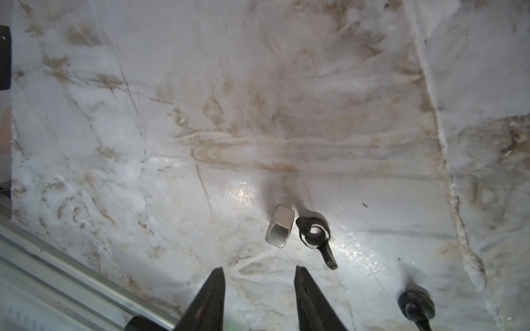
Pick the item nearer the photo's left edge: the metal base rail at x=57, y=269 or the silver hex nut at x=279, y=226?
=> The metal base rail
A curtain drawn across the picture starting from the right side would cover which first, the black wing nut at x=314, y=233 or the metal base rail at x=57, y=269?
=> The black wing nut
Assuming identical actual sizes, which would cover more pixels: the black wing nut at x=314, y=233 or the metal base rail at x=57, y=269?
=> The black wing nut
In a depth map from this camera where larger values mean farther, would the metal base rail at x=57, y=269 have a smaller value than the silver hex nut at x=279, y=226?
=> No
